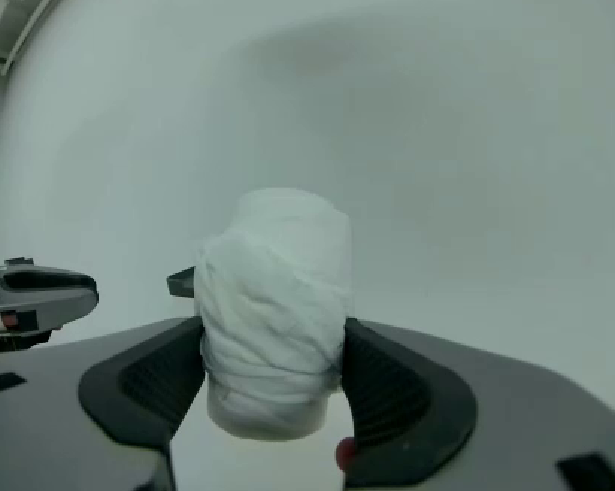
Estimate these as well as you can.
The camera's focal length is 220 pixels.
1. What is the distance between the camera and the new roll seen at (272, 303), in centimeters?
9.2
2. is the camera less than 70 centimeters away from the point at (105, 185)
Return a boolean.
true
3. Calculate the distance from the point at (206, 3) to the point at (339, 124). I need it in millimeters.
360
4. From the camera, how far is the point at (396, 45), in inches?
8.7
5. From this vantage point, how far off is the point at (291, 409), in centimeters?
9.8
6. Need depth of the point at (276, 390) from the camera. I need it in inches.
3.7
